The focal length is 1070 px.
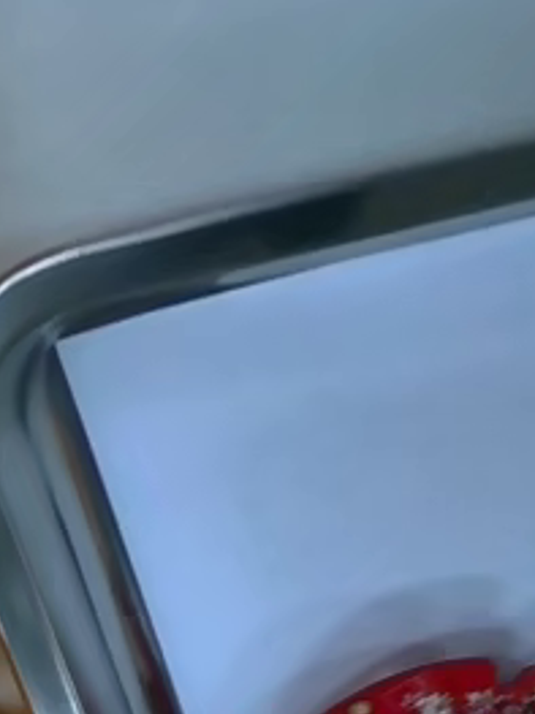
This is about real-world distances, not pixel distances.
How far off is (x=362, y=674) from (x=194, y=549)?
0.057 meters

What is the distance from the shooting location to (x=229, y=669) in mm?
267

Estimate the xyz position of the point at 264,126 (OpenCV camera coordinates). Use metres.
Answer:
(0.000, -0.048, 0.223)

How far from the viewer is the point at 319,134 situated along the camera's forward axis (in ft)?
0.735

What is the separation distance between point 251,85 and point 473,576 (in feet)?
0.430

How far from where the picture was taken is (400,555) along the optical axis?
0.260m

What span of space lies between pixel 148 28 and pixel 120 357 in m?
0.070

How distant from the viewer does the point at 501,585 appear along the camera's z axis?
0.870 ft

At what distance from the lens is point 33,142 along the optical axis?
22.1 centimetres

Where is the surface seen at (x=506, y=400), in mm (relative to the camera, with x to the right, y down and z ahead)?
(56, 10, 248)

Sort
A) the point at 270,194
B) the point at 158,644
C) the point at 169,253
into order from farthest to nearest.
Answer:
1. the point at 158,644
2. the point at 270,194
3. the point at 169,253

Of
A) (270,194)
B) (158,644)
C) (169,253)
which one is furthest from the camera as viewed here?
(158,644)

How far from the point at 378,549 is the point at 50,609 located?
0.078m

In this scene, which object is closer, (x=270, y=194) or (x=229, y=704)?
(x=270, y=194)

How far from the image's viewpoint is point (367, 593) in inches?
10.35

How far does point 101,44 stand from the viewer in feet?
0.705

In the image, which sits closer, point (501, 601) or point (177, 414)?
point (177, 414)

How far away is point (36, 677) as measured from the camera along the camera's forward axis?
232mm

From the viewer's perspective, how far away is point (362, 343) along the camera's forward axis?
24.0 cm

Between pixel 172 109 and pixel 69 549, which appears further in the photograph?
pixel 69 549

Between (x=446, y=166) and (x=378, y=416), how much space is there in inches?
2.63

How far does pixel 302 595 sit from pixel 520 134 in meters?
0.121

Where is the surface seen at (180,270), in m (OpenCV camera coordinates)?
(-0.016, -0.017, 0.204)
